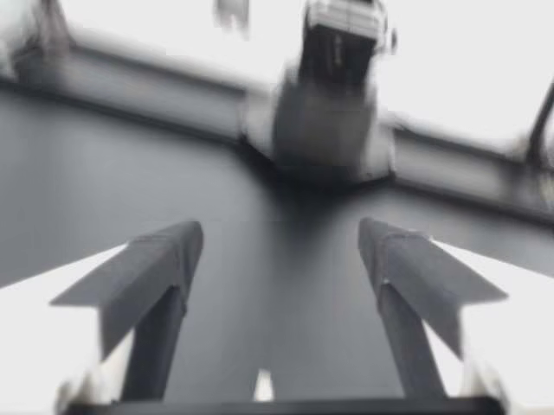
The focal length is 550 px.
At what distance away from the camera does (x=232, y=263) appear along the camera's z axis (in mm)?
489

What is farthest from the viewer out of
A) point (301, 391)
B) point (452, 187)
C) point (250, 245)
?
point (452, 187)

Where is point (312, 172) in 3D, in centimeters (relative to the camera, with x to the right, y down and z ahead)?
(2.2, -3.7, 64.5)

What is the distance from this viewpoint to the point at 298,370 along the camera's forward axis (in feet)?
1.32

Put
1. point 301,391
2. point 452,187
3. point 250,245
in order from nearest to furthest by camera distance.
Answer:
point 301,391 < point 250,245 < point 452,187

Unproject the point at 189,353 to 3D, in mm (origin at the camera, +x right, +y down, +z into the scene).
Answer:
(-75, 107, 396)

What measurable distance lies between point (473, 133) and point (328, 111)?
13.39 inches

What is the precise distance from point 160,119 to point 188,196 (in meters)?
0.17

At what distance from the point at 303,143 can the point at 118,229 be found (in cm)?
23.9

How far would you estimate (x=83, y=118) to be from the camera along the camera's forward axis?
658mm

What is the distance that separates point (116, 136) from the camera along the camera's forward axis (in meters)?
0.64

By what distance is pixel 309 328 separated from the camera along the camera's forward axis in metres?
0.44

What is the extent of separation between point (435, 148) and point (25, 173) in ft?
1.75

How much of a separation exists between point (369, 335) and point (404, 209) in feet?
0.71

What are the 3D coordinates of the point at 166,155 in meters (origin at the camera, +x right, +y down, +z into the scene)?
(-0.144, -0.056, 0.625)

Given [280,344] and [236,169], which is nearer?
[280,344]

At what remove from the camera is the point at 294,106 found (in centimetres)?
62.5

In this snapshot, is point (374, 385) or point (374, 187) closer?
point (374, 385)

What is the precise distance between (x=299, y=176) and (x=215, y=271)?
8.05 inches

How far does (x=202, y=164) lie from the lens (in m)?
0.62

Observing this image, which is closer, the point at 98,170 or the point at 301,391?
the point at 301,391

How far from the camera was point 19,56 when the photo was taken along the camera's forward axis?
763 mm

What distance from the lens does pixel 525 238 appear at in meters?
0.63
